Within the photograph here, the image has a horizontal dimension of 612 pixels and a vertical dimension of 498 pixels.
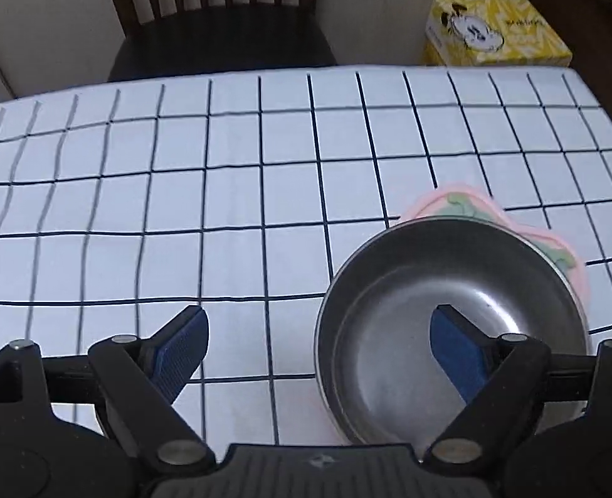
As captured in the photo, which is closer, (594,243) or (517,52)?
(594,243)

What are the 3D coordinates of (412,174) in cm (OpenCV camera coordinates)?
(7.2, -5.0, 30.8)

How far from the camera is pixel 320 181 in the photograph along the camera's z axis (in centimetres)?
30.5

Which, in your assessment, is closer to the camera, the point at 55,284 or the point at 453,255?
the point at 453,255

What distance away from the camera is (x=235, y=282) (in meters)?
0.272

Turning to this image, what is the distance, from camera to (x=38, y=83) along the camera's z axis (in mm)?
1039

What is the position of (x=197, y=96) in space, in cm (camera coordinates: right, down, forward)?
(-8.3, -11.4, 33.6)

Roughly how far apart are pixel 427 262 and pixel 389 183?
9.4 centimetres

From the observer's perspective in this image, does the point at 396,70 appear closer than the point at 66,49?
Yes

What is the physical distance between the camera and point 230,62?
0.808 metres

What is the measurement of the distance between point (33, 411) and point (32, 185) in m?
0.290

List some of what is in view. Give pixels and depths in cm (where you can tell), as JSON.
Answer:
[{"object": "bench", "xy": [138, 191], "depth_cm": 29.9}, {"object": "pink bowl", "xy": [454, 200]}]

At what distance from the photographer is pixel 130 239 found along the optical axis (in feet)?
0.926

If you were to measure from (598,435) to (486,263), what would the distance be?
6.62 inches

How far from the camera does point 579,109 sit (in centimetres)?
34.4

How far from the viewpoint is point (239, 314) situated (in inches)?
10.38

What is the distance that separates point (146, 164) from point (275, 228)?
0.341 feet

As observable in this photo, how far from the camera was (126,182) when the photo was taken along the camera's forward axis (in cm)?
30.2
